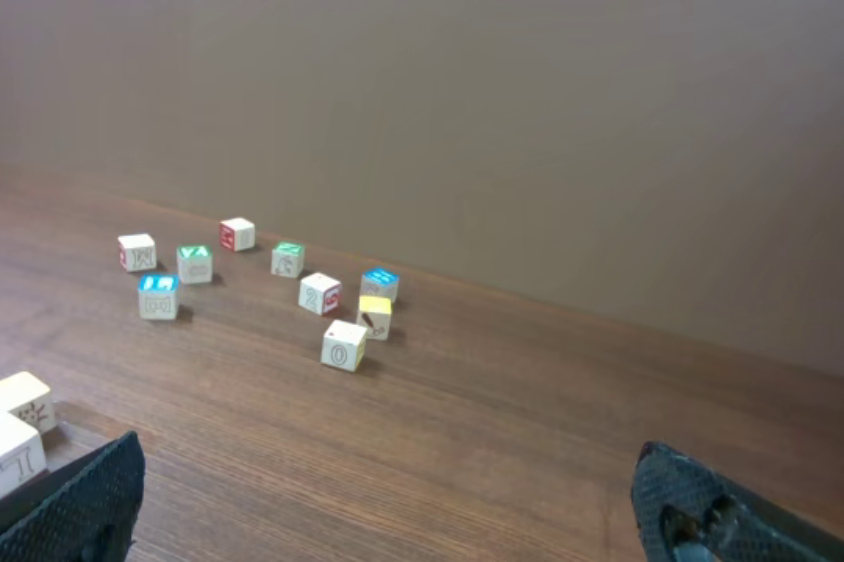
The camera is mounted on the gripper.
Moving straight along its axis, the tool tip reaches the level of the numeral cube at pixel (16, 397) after 0.177 metres.
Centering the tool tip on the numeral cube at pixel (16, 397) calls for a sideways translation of 0.230 metres left.
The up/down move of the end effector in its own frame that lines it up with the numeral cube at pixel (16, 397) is 0.123 metres down.
